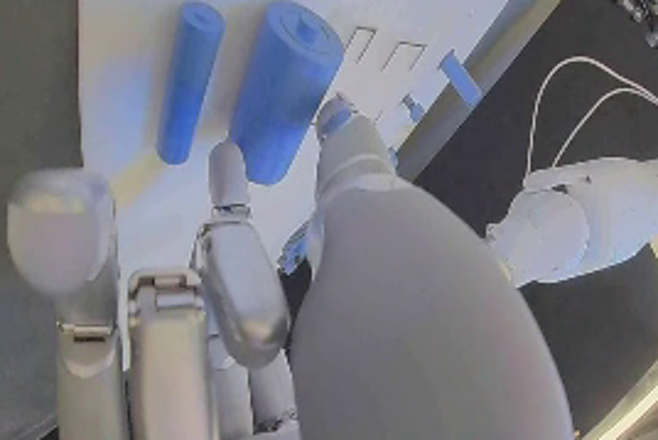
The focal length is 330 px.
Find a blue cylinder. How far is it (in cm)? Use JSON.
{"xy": [197, 35], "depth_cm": 8.7}
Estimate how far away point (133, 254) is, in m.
0.169
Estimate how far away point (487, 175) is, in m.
0.722
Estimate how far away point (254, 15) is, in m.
0.113
